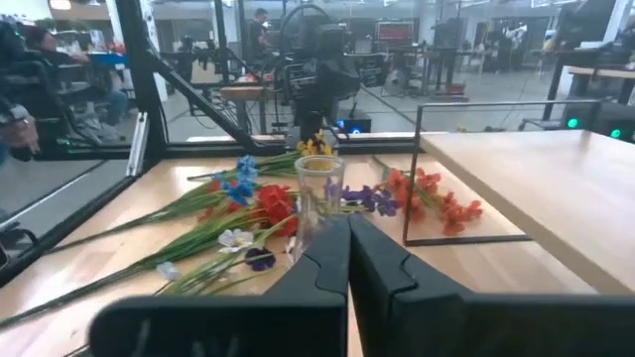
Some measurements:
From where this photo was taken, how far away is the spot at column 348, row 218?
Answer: 10 centimetres
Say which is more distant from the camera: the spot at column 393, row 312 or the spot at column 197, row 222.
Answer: The spot at column 197, row 222
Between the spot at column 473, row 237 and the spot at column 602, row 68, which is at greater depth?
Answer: The spot at column 602, row 68
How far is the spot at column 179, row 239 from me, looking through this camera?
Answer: 40 centimetres
